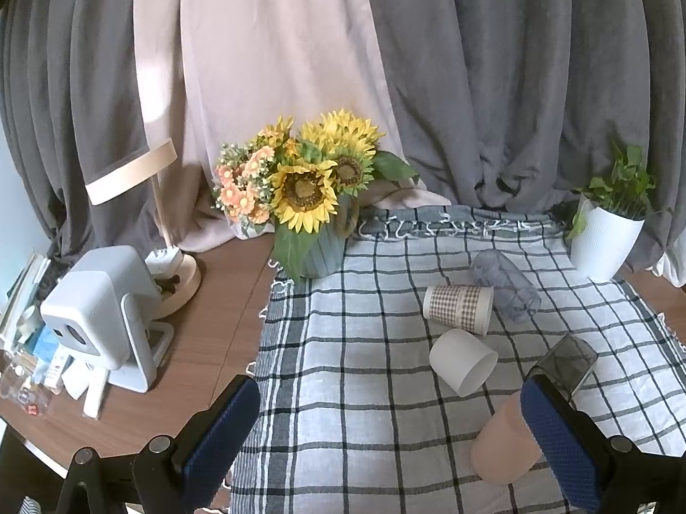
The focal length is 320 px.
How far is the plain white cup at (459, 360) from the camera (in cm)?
37.9
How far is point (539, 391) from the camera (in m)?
0.096
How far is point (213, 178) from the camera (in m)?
0.607
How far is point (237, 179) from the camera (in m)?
0.355
